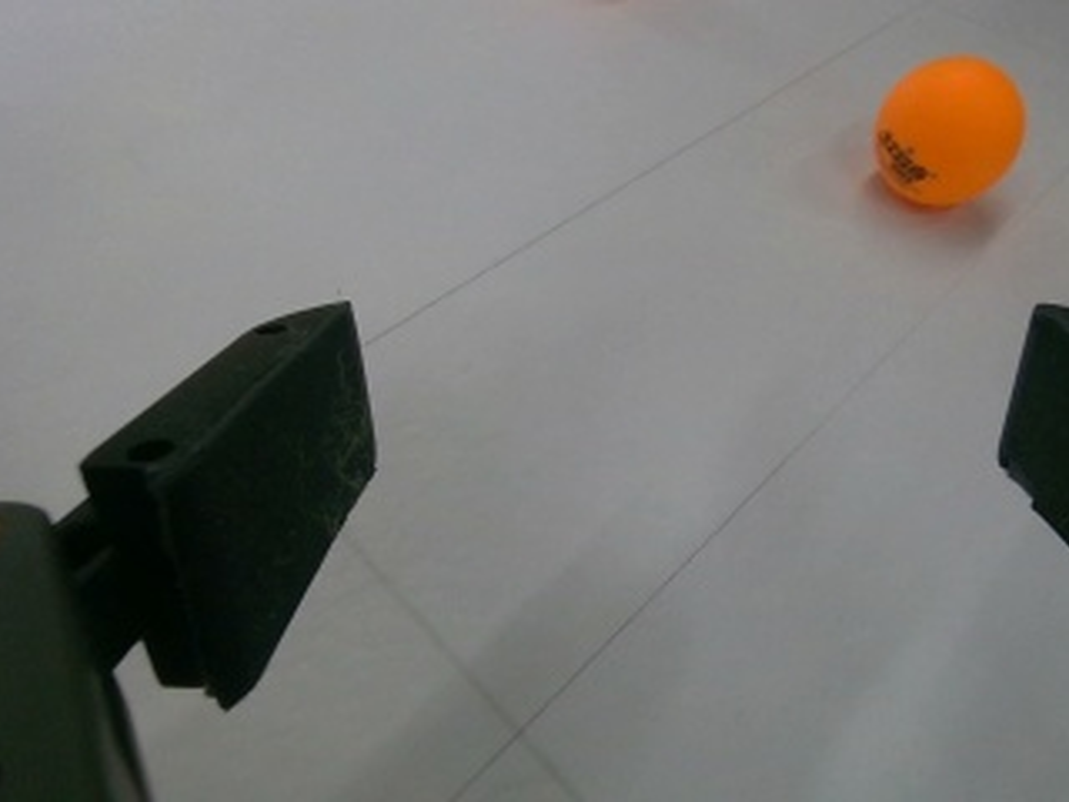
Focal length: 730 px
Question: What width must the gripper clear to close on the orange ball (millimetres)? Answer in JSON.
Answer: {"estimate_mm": 38}

